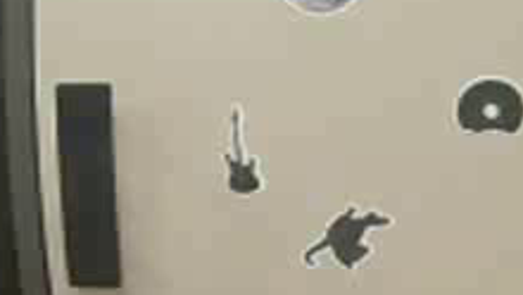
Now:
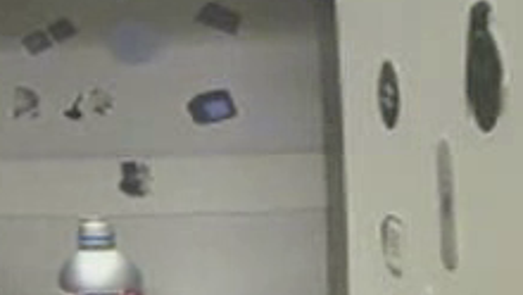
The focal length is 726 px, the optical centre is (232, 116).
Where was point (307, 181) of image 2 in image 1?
hidden
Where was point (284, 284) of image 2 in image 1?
hidden
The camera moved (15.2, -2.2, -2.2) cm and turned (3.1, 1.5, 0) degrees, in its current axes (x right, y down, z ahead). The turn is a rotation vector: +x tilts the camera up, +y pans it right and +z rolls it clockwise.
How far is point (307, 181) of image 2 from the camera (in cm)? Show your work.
Same point in image 1: hidden, so can't triangulate
Depth: about 83.5 cm
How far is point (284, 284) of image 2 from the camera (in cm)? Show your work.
Same point in image 1: hidden, so can't triangulate
Depth: about 83.3 cm
